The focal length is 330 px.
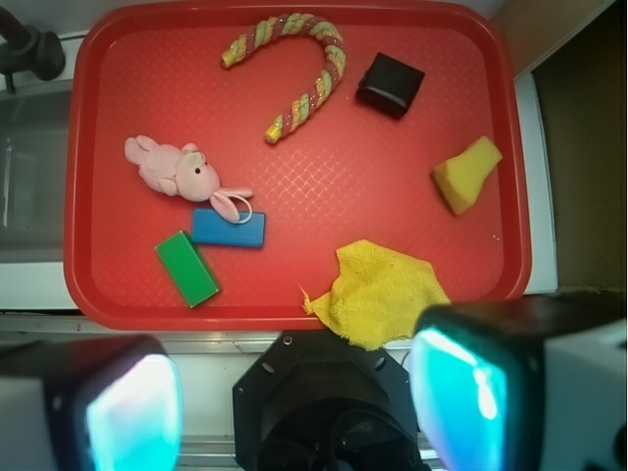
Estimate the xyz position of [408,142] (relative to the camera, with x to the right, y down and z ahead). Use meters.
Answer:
(0.108, -0.095, 0.314)

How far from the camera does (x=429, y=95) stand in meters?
0.317

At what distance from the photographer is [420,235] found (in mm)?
307

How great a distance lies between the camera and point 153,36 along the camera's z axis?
32.1 centimetres

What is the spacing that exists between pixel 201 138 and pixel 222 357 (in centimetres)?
21.3

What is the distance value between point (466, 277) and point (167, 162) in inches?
11.75

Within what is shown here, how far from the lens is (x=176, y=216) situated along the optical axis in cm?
30.8

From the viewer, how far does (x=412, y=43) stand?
1.054ft

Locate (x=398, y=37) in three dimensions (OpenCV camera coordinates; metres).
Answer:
(0.104, -0.209, 0.322)

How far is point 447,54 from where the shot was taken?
321mm

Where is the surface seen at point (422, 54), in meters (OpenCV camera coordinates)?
(0.127, -0.191, 0.321)

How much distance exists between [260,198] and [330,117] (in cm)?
10.6

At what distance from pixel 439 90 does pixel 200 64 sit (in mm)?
242

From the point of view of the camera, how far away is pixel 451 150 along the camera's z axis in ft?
1.028

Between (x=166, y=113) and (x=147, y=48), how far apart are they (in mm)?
76

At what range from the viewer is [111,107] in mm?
315

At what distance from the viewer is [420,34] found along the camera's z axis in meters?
0.322

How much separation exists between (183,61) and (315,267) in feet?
0.810
